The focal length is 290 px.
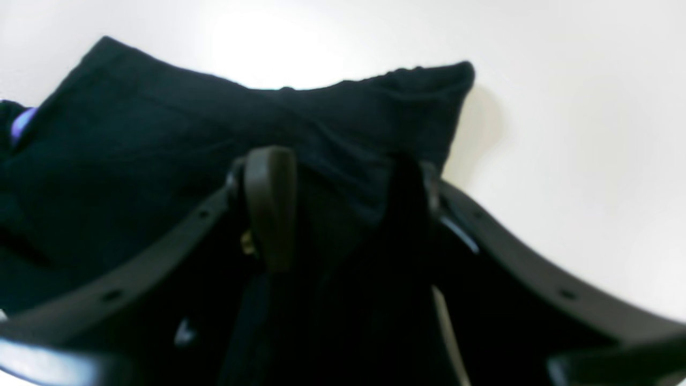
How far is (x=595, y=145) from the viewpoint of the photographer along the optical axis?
10.0cm

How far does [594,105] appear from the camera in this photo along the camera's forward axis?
0.335ft

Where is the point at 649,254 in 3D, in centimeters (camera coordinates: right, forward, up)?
(9.8, 9.3, -2.0)

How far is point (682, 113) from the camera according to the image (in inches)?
3.71

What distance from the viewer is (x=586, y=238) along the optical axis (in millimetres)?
98

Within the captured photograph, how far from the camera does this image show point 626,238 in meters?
0.10

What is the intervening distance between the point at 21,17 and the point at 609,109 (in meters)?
0.37

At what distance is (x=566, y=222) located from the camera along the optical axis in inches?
3.97

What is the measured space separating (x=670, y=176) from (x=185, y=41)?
218 mm

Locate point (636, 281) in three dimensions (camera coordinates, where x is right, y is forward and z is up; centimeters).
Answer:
(9.4, 9.3, -2.8)

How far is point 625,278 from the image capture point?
0.308ft

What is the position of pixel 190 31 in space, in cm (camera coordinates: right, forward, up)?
(-8.4, 16.1, 8.9)

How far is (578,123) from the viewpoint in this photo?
0.10m

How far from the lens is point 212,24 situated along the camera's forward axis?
157 millimetres
